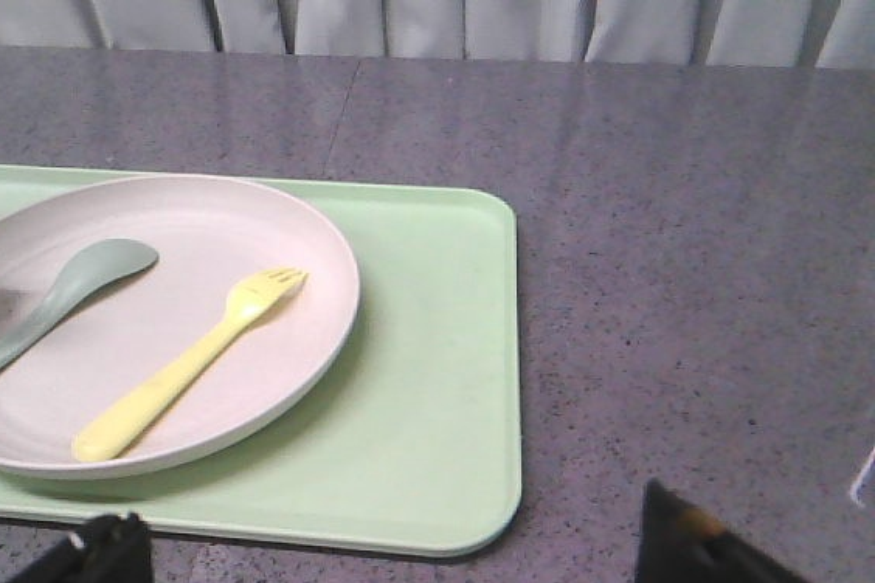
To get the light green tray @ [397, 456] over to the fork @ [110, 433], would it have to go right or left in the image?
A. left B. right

A

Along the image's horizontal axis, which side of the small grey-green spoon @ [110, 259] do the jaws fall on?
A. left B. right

B

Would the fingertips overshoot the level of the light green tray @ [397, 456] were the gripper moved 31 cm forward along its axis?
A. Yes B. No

A

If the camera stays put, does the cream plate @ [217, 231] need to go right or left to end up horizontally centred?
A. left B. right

B

